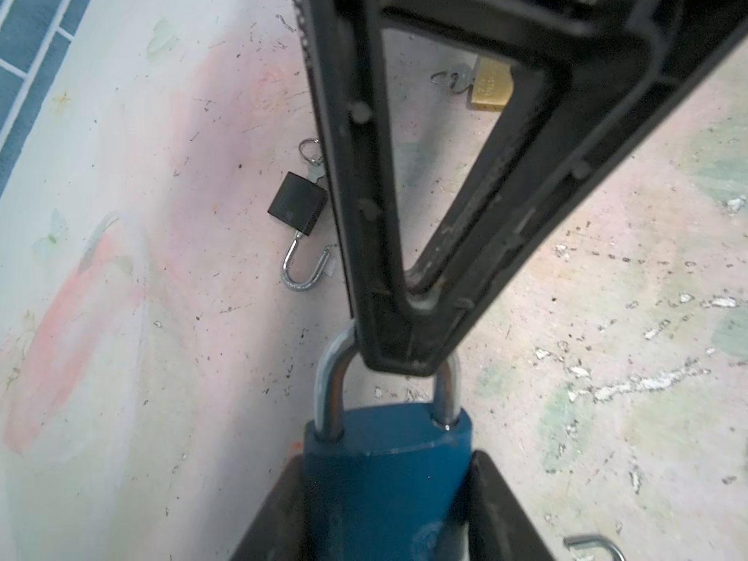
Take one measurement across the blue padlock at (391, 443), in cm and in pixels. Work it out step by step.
Actual span ≈ 3.5 cm
Opposite edges: (304, 443), (471, 443)
Span in pixels = 471 - 304 = 167 px
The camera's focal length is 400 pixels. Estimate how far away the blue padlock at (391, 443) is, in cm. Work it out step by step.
Distance from the camera = focal length · actual span / span in pixels = 400 · 3.5 / 167 = 8.4 cm
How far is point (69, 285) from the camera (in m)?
0.327
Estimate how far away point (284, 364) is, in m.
0.230
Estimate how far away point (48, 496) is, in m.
0.277
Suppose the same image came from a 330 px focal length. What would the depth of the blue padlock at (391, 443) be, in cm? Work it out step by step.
Distance from the camera = focal length · actual span / span in pixels = 330 · 3.5 / 167 = 6.9 cm
